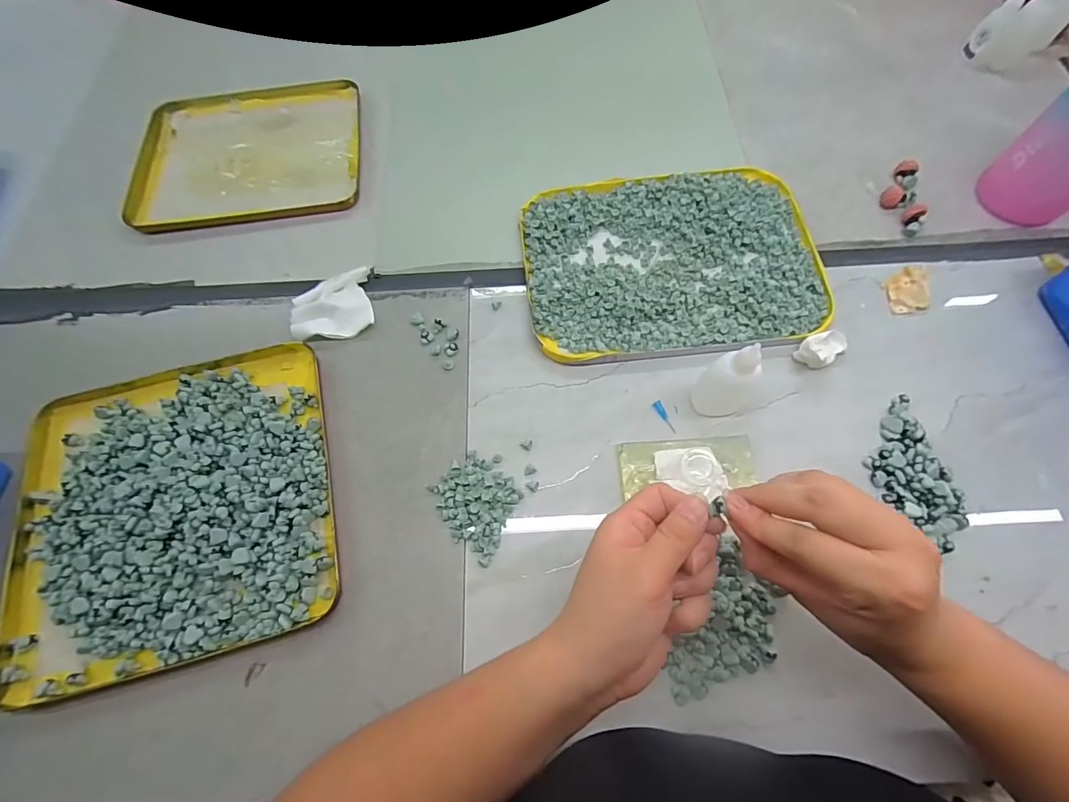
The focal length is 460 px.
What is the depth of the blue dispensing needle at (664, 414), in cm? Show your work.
Opposite edges: (657, 399), (674, 432)
Actual span ≈ 3.1 cm
Apparent span = √((674 - 657)² + (432 - 399)²) = 37 px
Distance from the camera = focal length × actual span / apparent span = 460 × 3.1 / 37 = 38.5 cm
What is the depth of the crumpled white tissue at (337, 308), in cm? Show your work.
Opposite edges: (290, 312), (374, 312)
Actual span ≈ 8.0 cm
Apparent span = 374 - 290 = 84 px
Distance from the camera = focal length × actual span / apparent span = 460 × 8.0 / 84 = 43.8 cm
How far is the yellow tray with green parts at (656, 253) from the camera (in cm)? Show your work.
Opposite edges: (525, 283), (819, 251)
Actual span ≈ 28.2 cm
Apparent span = √((819 - 525)² + (283 - 251)²) = 296 px
Distance from the camera = focal length × actual span / apparent span = 460 × 28.2 / 296 = 43.8 cm
